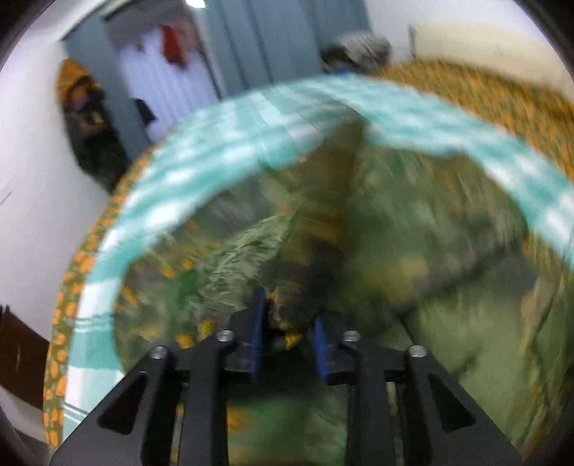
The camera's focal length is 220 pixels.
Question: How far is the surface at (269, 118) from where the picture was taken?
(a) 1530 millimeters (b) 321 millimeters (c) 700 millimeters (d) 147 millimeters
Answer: c

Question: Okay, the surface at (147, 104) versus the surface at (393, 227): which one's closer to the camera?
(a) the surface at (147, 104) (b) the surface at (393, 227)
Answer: b

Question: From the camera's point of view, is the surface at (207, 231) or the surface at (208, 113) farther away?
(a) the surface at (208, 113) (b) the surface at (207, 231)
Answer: a

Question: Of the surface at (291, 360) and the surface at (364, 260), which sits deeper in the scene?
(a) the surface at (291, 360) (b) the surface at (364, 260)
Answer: b

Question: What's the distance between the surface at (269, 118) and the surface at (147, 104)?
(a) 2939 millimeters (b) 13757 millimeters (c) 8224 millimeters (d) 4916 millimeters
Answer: a

